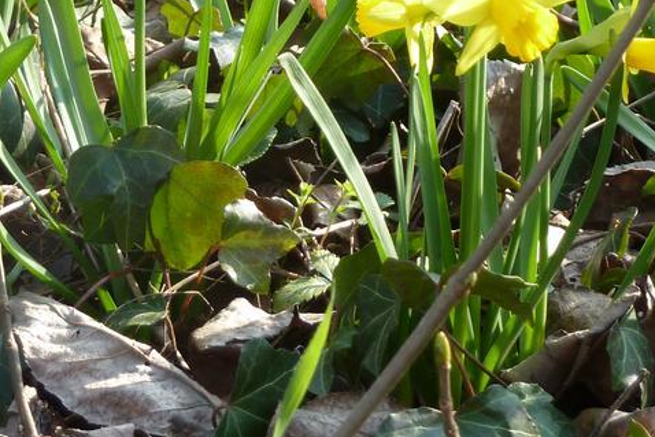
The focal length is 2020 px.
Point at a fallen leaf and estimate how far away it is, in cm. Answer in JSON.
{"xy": [108, 373], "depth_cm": 88.9}
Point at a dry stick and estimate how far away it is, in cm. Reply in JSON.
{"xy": [17, 358], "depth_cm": 75.3}
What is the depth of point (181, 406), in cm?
88.0
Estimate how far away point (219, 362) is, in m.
0.91
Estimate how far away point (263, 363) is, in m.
0.85
